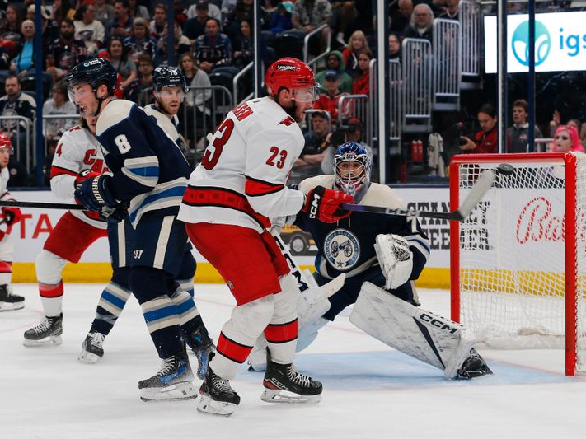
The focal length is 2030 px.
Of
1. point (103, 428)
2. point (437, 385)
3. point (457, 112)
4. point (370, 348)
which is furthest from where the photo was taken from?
point (457, 112)

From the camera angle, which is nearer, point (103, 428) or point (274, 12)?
point (103, 428)

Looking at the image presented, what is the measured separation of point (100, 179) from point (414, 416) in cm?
138

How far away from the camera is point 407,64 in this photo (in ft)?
53.3

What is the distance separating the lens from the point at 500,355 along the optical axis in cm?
856

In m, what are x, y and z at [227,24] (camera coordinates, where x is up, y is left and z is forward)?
(1.87, 0.62, 19.42)

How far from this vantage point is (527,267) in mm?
10249

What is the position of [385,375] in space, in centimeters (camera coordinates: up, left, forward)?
(-59, -35, 763)

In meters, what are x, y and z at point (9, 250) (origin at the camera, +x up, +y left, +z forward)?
(-0.18, 1.67, 11.93)

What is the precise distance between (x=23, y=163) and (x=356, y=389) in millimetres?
9177

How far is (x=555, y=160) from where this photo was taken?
783 centimetres

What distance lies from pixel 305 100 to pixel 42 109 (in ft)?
32.4

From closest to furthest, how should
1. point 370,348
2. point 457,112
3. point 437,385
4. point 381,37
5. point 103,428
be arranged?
point 103,428 < point 437,385 < point 370,348 < point 381,37 < point 457,112

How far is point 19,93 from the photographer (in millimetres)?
17753

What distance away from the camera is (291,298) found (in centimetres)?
642

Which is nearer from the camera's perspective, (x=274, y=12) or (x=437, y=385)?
(x=437, y=385)

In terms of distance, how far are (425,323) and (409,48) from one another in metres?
9.10

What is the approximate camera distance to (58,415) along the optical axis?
6258 mm

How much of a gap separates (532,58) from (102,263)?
12.7 ft

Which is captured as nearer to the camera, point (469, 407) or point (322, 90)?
point (469, 407)

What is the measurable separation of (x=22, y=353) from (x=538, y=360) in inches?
88.1

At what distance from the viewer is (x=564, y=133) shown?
13244mm

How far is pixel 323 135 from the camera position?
15.6 m
